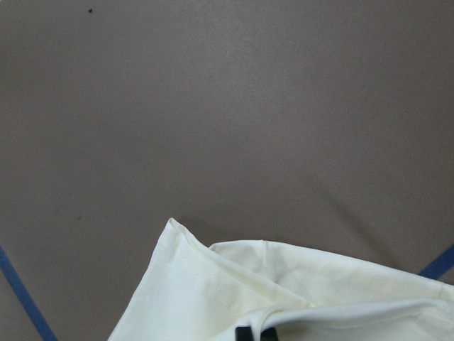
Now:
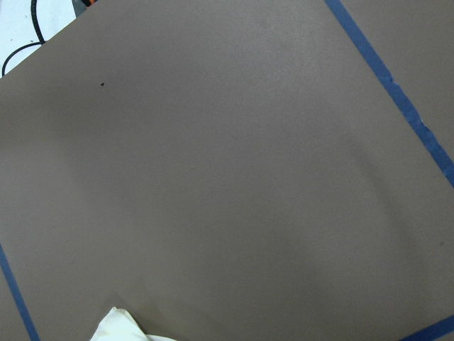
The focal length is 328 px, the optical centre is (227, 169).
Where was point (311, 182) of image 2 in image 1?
[351, 60]
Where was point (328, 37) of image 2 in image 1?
out of view
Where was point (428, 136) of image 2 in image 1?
out of view
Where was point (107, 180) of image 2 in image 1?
[110, 114]
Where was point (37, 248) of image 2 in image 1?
[32, 213]
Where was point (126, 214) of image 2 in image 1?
[139, 146]
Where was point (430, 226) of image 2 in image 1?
out of view
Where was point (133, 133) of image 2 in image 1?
[134, 56]
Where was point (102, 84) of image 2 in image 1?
[90, 11]
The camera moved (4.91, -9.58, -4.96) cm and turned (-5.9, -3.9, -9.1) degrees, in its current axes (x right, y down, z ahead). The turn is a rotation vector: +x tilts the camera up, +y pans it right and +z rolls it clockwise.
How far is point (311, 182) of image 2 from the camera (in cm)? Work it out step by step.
Same point in image 1: (351, 60)
Lens distortion: small
With the camera's turn undone = (351, 60) rotated by (5.9, 3.9, 9.1) degrees = (402, 42)
Parallax in y = 42 - 182 = -140 px
Pixels from centre = 42 - 169 = -127 px
Depth = (focal length × move down - pixels from centre × move ahead) / parallax = (328 × (-9.58) - (-127) × (-4.96)) / (-140) = (-3142.24 - 629.92) / (-140) = -3772.16 / (-140) = 26.9 cm
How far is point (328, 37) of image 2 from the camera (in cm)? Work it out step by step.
Same point in image 1: out of view, so can't triangulate
Estimated depth ≈ 27.4 cm
